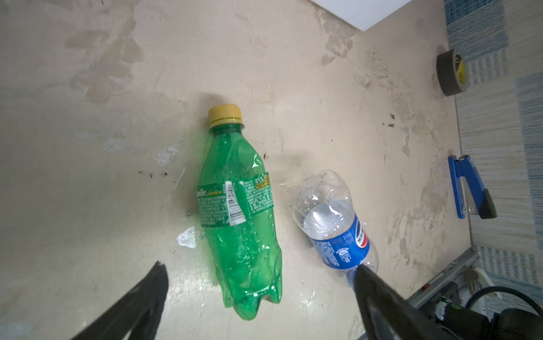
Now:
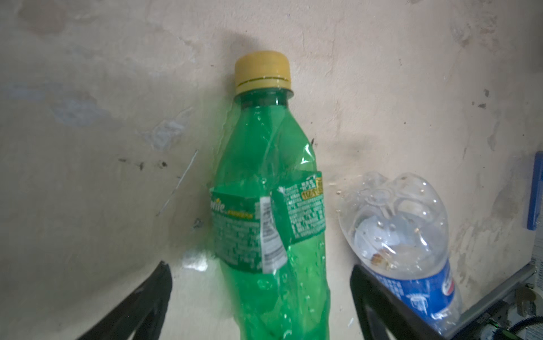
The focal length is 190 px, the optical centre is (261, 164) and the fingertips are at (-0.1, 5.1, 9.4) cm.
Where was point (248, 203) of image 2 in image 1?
[218, 185]
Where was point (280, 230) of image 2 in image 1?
[241, 206]
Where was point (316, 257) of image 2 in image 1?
[267, 224]
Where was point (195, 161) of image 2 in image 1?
[185, 171]
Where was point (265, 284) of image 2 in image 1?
[232, 234]
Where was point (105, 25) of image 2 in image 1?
[131, 96]
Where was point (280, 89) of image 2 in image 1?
[236, 124]
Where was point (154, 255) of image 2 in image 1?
[160, 235]
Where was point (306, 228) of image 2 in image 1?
[259, 206]
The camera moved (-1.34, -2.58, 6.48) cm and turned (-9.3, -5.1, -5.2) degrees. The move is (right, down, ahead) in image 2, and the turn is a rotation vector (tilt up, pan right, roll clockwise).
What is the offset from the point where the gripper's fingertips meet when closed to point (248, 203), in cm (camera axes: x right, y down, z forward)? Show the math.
Same point in image 1: (218, 185)
Lens distortion: small
With the camera's turn undone = (218, 185) rotated by (9.3, 5.1, 5.2) degrees = (235, 151)
Shift in y = 151 - 203 = -52 px
Pixels from centre = 151 - 164 = -13 px
Depth = (focal length × move down - pixels from centre × move ahead) / shift = (190 × (-2.58) - (-13) × 6.48) / (-52) = (-490.2 - (-84.24)) / (-52) = -405.96 / (-52) = 7.8 cm
Right of the camera = (x - centre x) × depth / focal length = (248 - 261) × 7.8 / 190 = -0.5 cm
Down from the camera = (y - centre y) × depth / focal length = (203 - 164) × 7.8 / 190 = 1.6 cm
Offset = (right, down, depth) - fingertips = (-0.5, 1.6, 7.8) - (-0.1, 5.1, 9.4) = (-0.4, -3.5, -1.6) cm
Between the fingers? no
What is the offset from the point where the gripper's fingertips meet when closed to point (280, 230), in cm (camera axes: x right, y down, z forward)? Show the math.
Same point in image 1: (241, 206)
Lens distortion: small
With the camera's turn undone = (241, 206) rotated by (9.3, 5.1, 5.2) degrees = (256, 173)
Shift in y = 173 - 230 = -57 px
Pixels from centre = 173 - 164 = 9 px
Depth = (focal length × move down - pixels from centre × move ahead) / shift = (190 × (-2.58) - 9 × 6.48) / (-57) = (-490.2 - 58.32) / (-57) = -548.52 / (-57) = 9.6 cm
Right of the camera ≈ 1.0 cm
Down from the camera ≈ 3.1 cm
Offset = (right, down, depth) - fingertips = (1.0, 3.1, 9.6) - (-0.1, 5.1, 9.4) = (1.1, -2.0, 0.2) cm
Between the fingers? maybe
